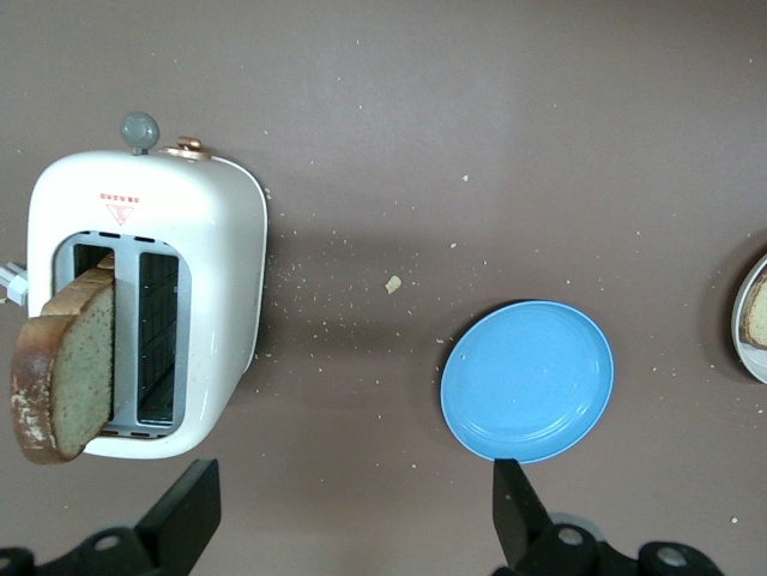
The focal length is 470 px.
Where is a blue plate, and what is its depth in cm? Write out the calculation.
Position in the image: (529, 375)
Opposite edges: (442, 382), (611, 382)
Apparent size = 611 - 442 = 169 px
Physical size ≈ 19.4 cm
Depth = focal length * physical size / apparent size = 470 * 19.4 / 169 = 54.0 cm
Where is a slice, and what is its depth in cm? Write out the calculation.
Position in the image: (62, 363)
Opposite edges: (60, 461), (64, 289)
Apparent size = sqrt((64 - 60)^2 + (461 - 289)^2) = 172 px
Physical size ≈ 10.3 cm
Depth = focal length * physical size / apparent size = 470 * 10.3 / 172 = 28.1 cm
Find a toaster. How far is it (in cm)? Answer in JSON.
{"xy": [176, 213], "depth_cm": 30.0}
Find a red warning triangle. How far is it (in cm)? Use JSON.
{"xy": [121, 213], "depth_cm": 29.5}
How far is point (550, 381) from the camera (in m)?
0.534
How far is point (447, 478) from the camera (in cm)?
56.3
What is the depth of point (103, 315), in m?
0.302
